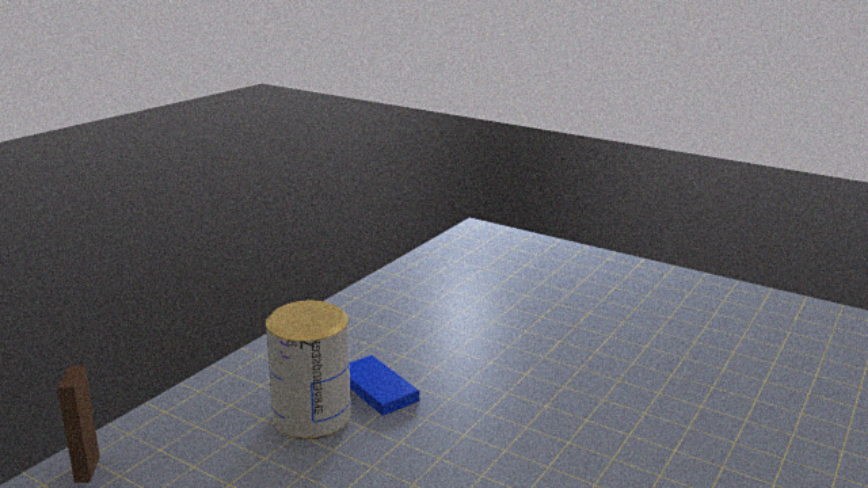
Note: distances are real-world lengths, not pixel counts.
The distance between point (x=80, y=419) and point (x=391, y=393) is 280mm.
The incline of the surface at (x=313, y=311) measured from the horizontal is 0°.
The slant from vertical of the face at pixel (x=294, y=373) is 0°.
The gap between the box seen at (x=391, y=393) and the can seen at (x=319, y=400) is 20mm.
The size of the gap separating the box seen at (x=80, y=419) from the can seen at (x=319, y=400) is 152mm.
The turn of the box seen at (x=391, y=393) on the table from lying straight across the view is 53°.
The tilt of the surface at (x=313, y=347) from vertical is 0°.
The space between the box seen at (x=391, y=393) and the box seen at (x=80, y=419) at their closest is 238mm.
